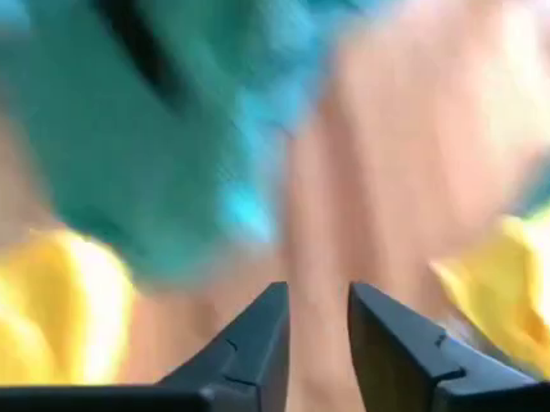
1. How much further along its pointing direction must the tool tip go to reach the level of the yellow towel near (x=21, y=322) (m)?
0.136 metres.
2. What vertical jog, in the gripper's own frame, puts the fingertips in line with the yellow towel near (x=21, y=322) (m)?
Down by 0.098 metres.
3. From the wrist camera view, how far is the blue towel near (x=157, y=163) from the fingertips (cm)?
27.9 centimetres.
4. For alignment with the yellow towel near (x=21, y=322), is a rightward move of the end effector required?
No.
